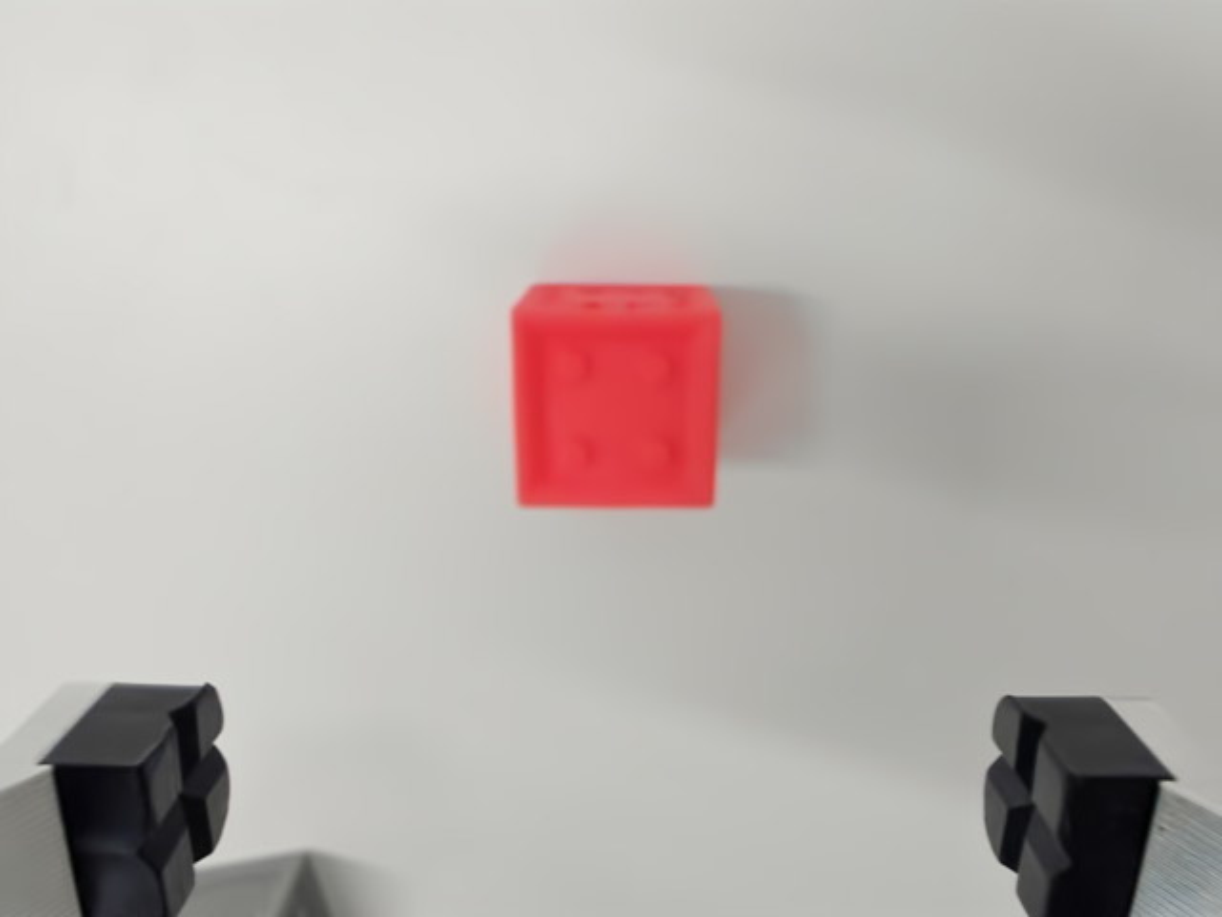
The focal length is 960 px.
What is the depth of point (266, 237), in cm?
29.1
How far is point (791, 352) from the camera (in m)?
0.300
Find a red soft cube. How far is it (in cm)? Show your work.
Location: (617, 363)
Opposite edges: (516, 395), (716, 395)
Size in pixels = 716 − 516 = 200 px
True size ≈ 5.2 cm
Distance = focal length × true size ÷ size in pixels = 960 × 5.2 ÷ 200 = 25.0 cm
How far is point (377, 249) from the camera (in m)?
0.292
